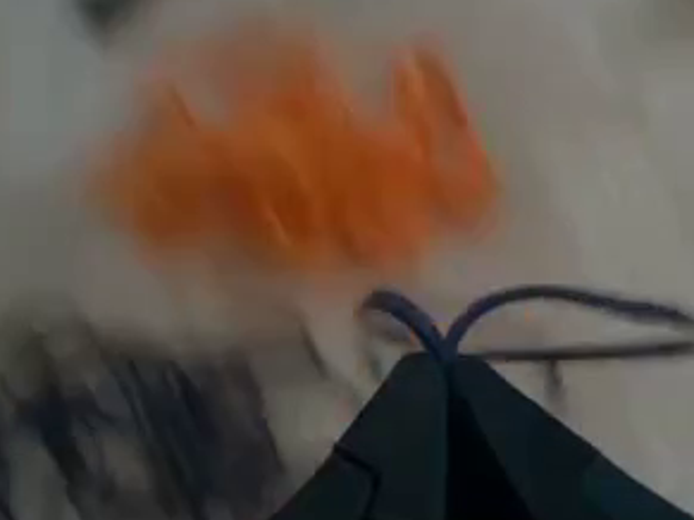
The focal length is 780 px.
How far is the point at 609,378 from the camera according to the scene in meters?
0.249

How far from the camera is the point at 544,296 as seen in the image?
0.266m

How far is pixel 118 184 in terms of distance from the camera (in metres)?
0.292

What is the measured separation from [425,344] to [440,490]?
0.190 m

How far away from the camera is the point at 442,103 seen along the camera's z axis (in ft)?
1.011

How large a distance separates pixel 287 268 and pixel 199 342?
0.132 feet

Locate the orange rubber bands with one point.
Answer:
[294,149]

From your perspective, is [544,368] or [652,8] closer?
[544,368]

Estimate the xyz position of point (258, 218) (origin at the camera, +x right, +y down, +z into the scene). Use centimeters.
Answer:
(-3.1, -1.5, 27.2)

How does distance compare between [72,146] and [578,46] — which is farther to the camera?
[578,46]

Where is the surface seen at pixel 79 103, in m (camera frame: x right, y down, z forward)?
(-0.110, -0.064, 0.321)

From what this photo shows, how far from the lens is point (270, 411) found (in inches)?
9.67

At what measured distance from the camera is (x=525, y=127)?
0.309 meters

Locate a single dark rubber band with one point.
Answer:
(547, 323)

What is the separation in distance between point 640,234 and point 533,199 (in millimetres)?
41

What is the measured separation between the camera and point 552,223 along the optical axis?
28.3 cm

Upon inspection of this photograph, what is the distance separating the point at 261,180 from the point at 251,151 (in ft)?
0.033

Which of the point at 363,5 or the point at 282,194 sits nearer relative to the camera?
the point at 282,194

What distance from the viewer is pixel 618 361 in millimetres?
252
